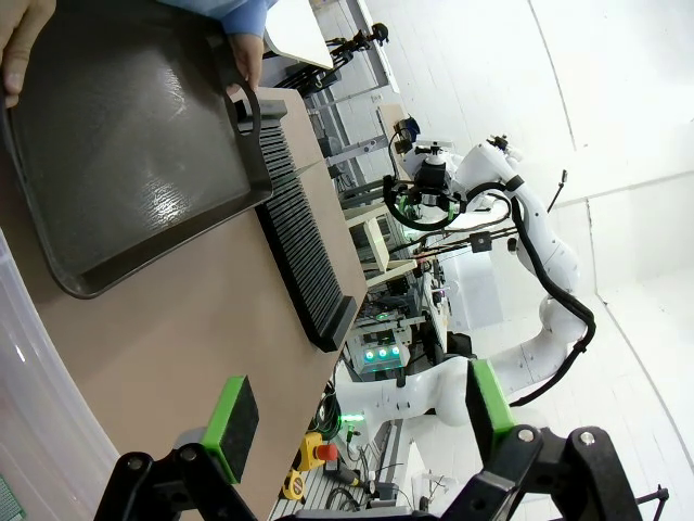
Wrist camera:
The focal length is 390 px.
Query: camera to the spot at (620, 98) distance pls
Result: 333.9 cm
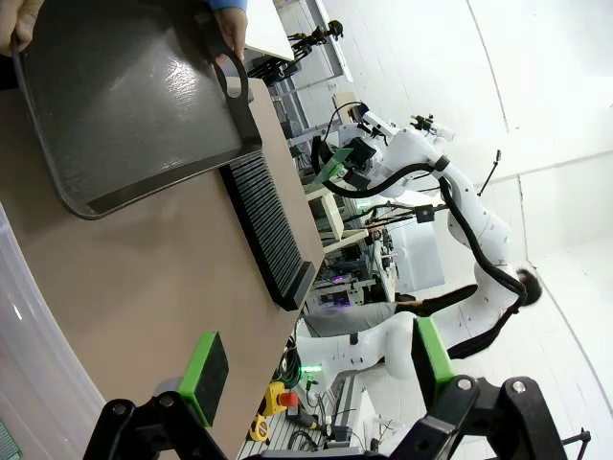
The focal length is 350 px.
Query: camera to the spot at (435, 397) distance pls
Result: 10.2 cm
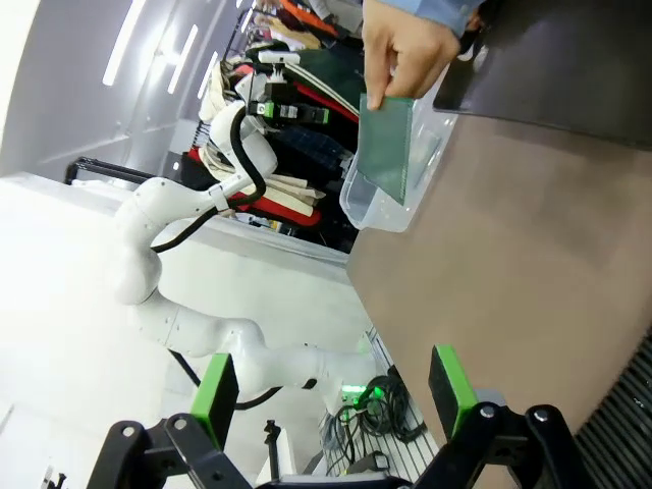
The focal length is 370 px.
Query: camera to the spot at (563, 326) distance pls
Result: 32.7 cm
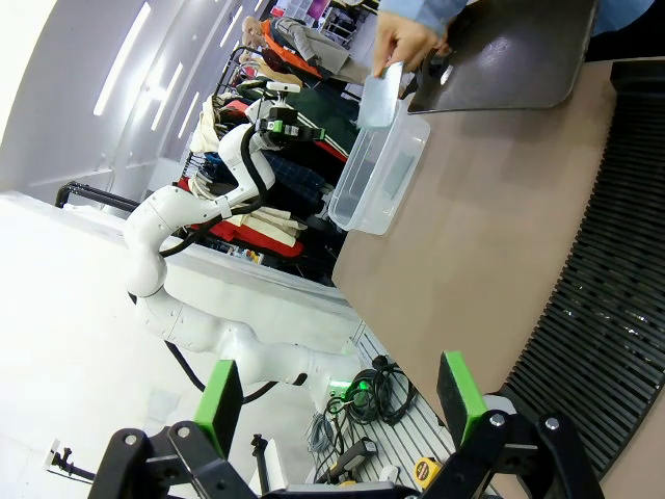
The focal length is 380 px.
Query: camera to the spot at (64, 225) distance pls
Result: 164.8 cm
